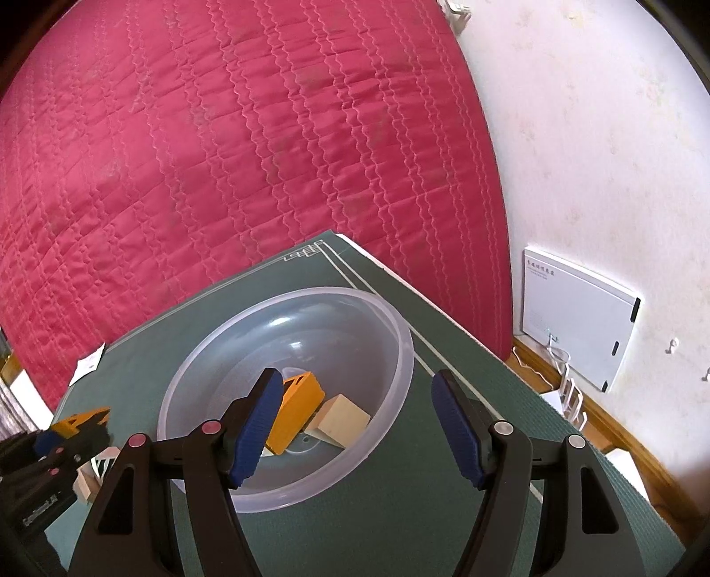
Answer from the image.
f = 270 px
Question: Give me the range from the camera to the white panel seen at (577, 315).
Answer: About 55.7 centimeters.

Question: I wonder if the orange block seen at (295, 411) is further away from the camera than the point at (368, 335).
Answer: No.

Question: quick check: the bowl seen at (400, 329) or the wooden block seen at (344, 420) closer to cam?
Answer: The wooden block.

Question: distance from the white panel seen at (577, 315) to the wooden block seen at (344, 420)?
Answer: About 72.3 centimeters.

